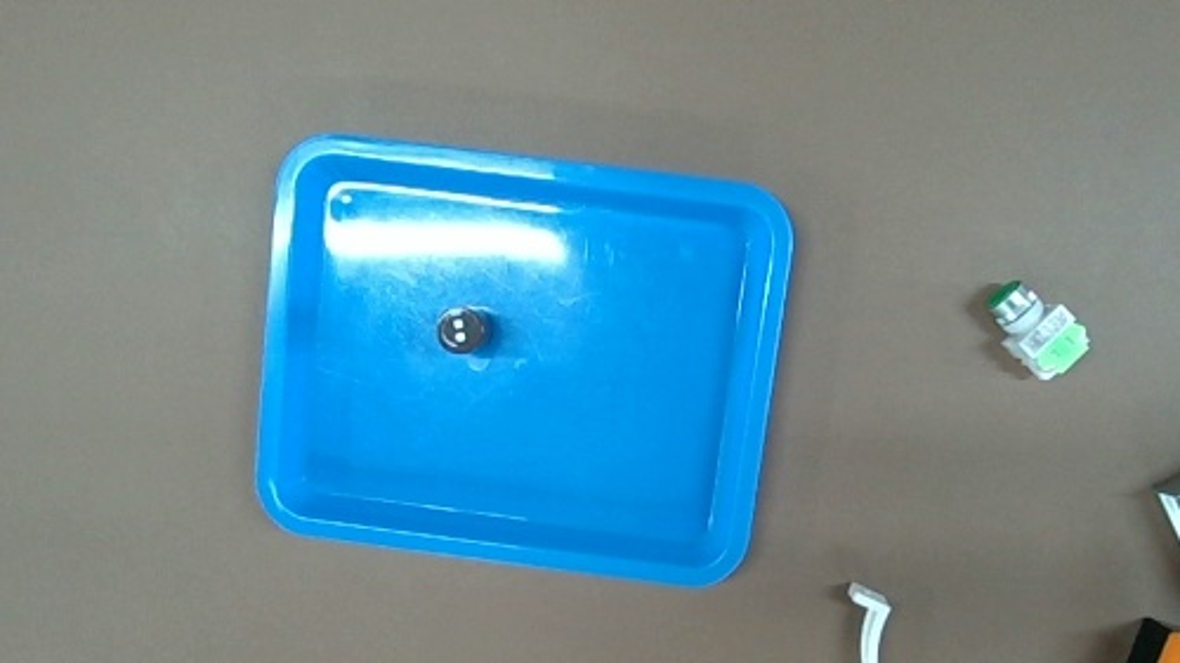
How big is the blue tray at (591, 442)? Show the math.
Real size ≈ 33.0 cm
Opposite edges: (267, 328), (771, 391)
Size in pixels = sqrt((771 - 267)^2 + (391 - 328)^2) = 508 px
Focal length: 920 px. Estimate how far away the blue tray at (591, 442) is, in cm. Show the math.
Distance from the camera = focal length * real size / size in pixels = 920 * 33.0 / 508 = 59.8 cm
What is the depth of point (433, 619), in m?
0.647
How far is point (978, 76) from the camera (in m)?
0.584
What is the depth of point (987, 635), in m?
0.637
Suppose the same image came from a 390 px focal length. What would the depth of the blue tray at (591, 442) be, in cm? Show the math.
Distance from the camera = focal length * real size / size in pixels = 390 * 33.0 / 508 = 25.3 cm
